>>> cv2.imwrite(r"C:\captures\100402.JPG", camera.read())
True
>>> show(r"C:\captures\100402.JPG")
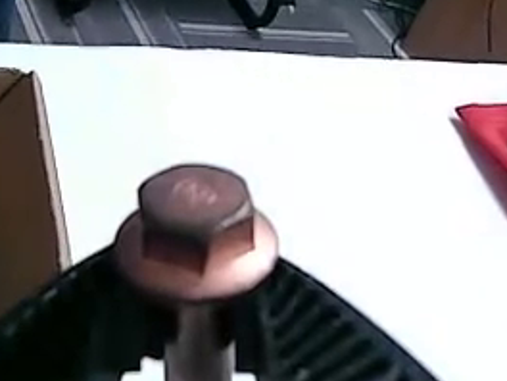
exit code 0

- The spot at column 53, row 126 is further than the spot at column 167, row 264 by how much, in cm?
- 28.2 cm, approximately.
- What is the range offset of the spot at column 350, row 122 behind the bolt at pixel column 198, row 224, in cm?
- Around 37.7 cm, I think.
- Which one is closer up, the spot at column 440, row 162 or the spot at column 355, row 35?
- The closer one is the spot at column 440, row 162.
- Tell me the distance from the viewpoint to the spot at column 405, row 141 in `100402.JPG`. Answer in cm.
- The camera is 49.9 cm from the spot at column 405, row 141 in `100402.JPG`.
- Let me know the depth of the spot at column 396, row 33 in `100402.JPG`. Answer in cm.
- 214.4 cm or so.
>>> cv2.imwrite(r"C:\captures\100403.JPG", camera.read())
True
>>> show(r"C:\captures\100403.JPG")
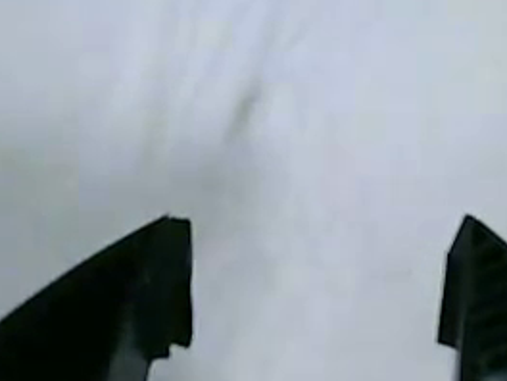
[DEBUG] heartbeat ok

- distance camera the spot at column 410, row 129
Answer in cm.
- About 18.9 cm from the camera.
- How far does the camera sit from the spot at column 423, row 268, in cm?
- Depth: 18.0 cm.
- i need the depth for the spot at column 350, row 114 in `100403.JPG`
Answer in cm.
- Somewhere near 19.0 cm.
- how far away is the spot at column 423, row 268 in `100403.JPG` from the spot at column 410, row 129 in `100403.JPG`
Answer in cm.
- I get 3.0 cm.
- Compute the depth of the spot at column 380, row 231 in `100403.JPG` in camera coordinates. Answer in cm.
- About 18.2 cm from the camera.
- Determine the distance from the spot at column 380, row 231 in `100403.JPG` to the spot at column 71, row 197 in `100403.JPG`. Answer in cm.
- Somewhere around 6.5 cm.
